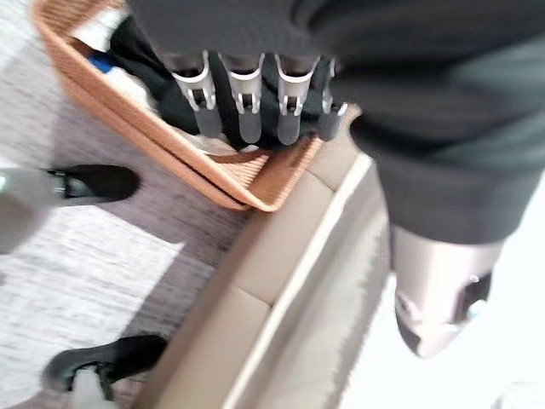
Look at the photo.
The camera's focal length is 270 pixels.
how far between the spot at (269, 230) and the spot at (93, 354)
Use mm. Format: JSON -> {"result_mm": 388}
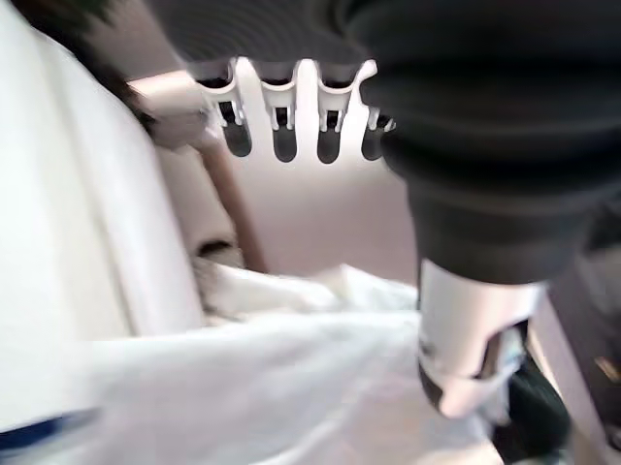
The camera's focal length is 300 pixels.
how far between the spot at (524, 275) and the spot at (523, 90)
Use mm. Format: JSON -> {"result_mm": 44}
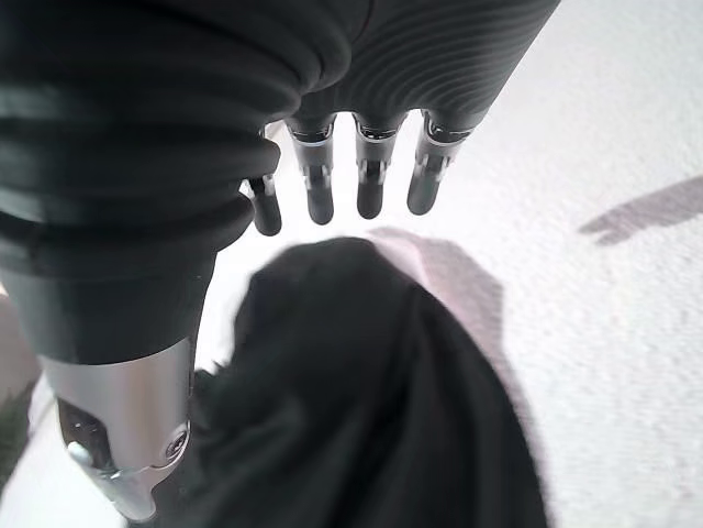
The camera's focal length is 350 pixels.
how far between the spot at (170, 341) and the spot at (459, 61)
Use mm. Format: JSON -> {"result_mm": 91}
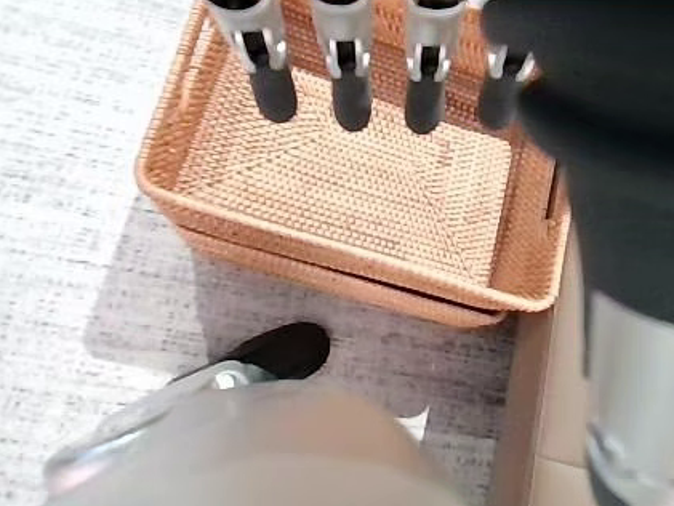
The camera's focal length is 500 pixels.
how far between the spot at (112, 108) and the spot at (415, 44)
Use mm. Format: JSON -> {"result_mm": 640}
